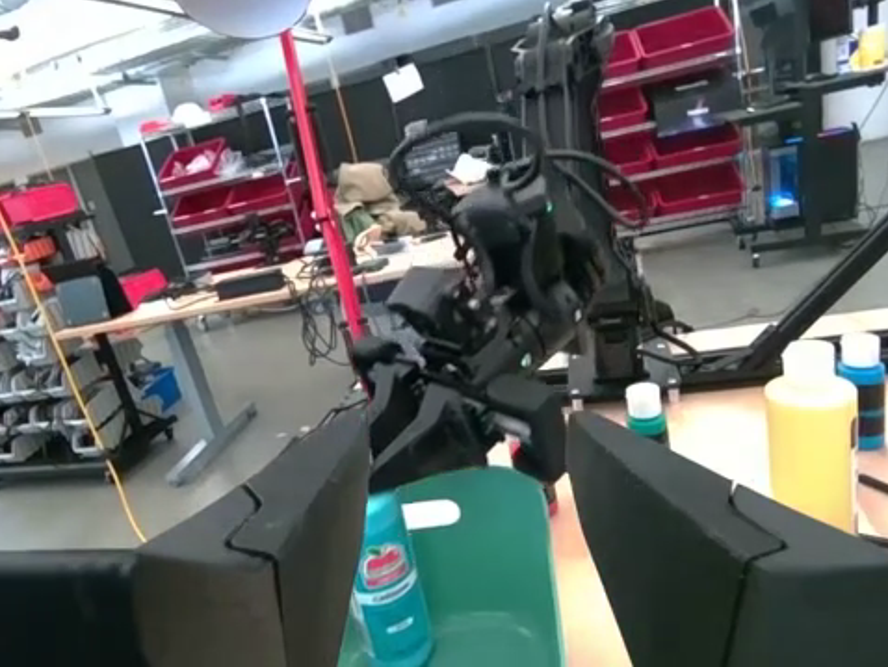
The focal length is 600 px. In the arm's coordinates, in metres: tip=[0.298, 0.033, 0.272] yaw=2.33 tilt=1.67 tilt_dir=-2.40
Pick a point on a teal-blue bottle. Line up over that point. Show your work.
Teal-blue bottle: at (383, 578)
Going straight down, the gripper lands: below the image
Gap right in the image ≈ -0.069 m
Gap up in the image ≈ 0.215 m
Image right, in the arm's axes = (cos(yaw), sin(yaw)) = (cos(2.33), sin(2.33)) = (-0.688, 0.725)
Image up, in the arm's axes = (-sin(yaw), cos(yaw)) = (-0.725, -0.688)
Move = gap right × image right + gap up × image up = -0.069 × (-0.688, 0.725) + 0.215 × (-0.725, -0.688) = (-0.108, -0.198) m
Target = tip + move = (0.298, 0.033) + (-0.108, -0.198) = (0.190, -0.165) m
Length of the move = √((-0.108)² + (-0.198)²) = 0.226 m
Lined up before moving (within 0.02 m)? 0.226 ≥ 0.02, so no
